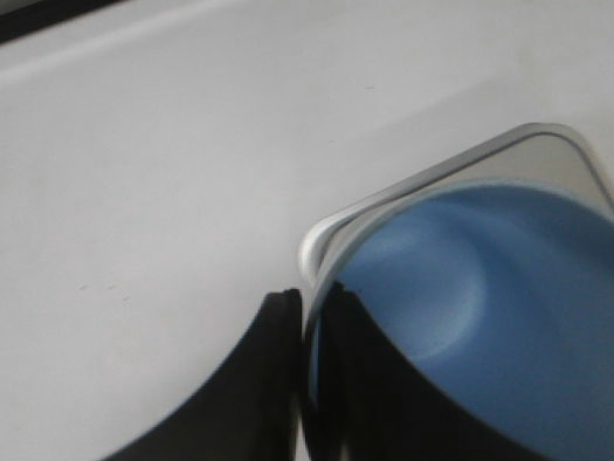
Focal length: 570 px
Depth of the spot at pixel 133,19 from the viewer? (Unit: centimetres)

30.6 centimetres

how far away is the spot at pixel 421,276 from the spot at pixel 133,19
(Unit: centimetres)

22.0 centimetres

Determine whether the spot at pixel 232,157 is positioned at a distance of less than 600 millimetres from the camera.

yes

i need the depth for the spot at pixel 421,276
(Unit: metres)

0.184 metres

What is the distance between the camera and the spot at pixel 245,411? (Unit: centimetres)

7.5 centimetres

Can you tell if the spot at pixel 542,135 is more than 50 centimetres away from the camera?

no

